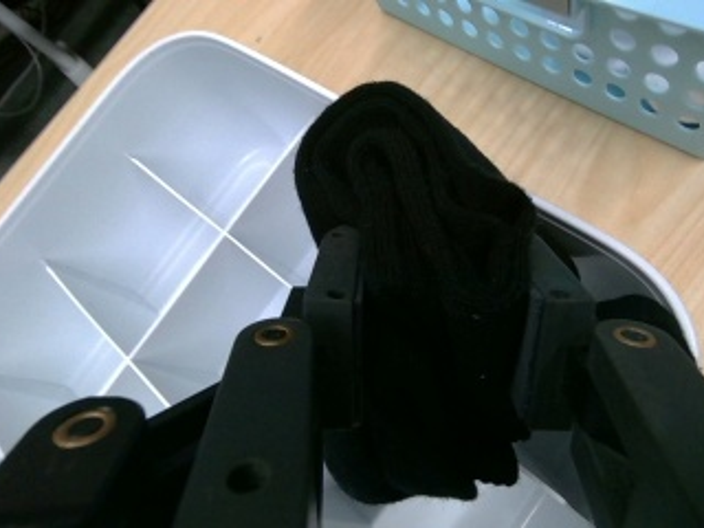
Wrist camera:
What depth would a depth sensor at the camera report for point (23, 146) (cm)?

146.1

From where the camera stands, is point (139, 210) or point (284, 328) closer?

point (284, 328)

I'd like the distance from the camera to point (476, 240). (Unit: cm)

8.4

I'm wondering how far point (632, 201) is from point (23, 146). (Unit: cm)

168.6

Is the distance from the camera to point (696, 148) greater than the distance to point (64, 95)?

no

